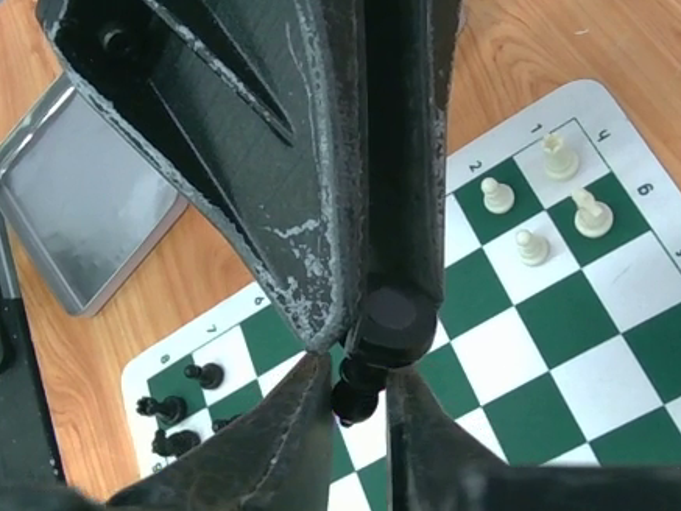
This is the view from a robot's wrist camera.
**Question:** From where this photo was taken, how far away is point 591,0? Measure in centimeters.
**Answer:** Maybe 36.4cm.

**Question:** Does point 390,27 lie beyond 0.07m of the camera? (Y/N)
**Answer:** Y

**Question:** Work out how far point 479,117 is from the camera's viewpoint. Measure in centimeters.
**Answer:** Around 37.4cm.

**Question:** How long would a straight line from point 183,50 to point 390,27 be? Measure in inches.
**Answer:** 1.6in

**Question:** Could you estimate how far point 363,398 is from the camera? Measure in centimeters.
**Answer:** Maybe 13.1cm.

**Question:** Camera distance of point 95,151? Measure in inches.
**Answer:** The depth is 20.5in.

